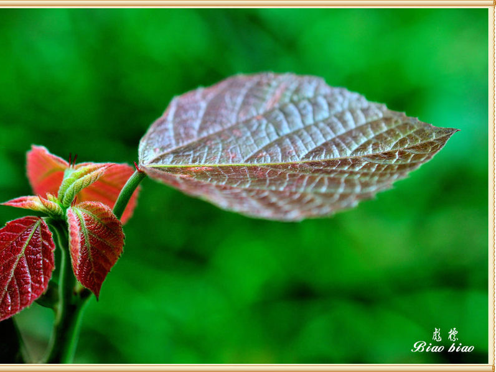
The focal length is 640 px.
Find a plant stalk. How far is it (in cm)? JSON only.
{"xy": [68, 284], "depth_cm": 14.1}
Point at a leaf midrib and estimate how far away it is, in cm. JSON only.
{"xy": [287, 162], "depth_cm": 15.2}
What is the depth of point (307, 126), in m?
0.167
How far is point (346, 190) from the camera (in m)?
0.137
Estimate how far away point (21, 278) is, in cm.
13.2
